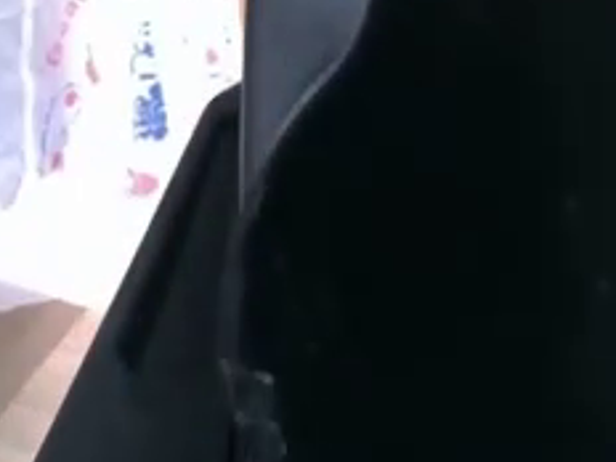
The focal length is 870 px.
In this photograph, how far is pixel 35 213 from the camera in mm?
555

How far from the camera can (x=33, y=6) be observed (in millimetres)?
524

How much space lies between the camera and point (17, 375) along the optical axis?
0.689 meters

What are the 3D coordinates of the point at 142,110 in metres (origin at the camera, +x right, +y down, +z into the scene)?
(-0.104, -0.077, 0.542)

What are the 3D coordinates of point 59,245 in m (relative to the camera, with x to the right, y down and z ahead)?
(-0.156, 0.008, 0.551)

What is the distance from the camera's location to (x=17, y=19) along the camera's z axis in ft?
1.693

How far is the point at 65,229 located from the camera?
56.7 centimetres

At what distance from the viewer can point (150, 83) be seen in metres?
0.525

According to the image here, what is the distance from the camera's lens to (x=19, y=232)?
0.529 meters

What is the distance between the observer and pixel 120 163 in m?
0.578

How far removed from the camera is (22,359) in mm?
686
